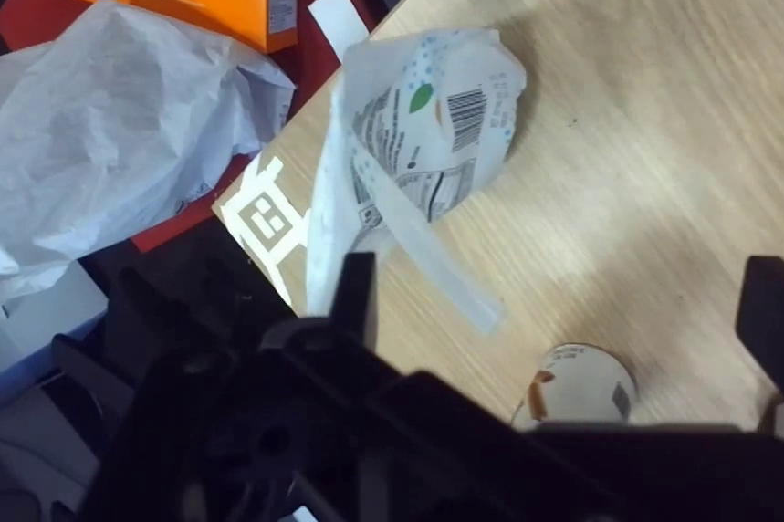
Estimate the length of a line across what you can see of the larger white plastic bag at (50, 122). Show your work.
Physical size ≈ 23.3 cm
Edge pixels: (7, 54), (125, 240)
Size in the image = sqrt((125 - 7)^2 + (240 - 54)^2) = 220 px
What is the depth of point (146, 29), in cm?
64.0
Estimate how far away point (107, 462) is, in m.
0.087
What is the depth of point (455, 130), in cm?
31.0
